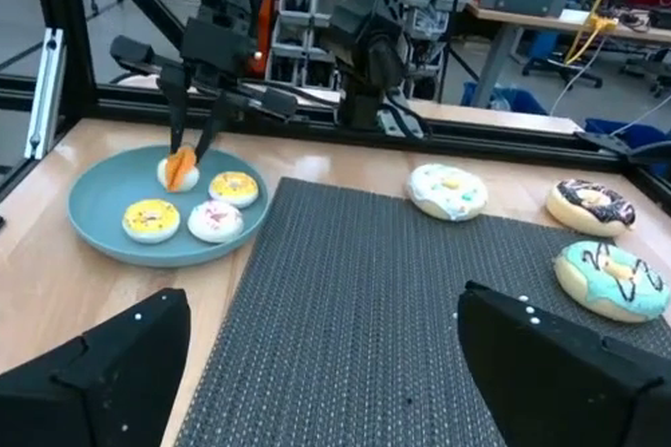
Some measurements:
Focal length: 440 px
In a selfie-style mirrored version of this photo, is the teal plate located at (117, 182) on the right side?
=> yes
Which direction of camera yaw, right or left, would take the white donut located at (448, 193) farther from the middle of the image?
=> left
